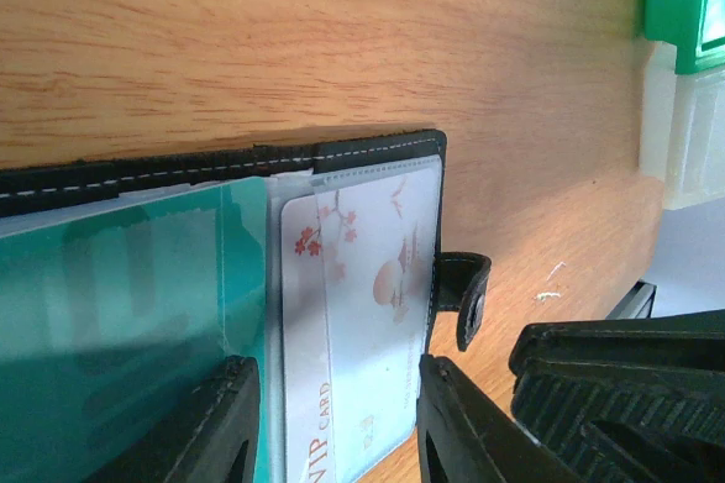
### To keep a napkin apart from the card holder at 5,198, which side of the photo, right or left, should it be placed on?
right

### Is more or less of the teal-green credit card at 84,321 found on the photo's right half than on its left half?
less

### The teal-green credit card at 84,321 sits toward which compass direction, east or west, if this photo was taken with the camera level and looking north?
west

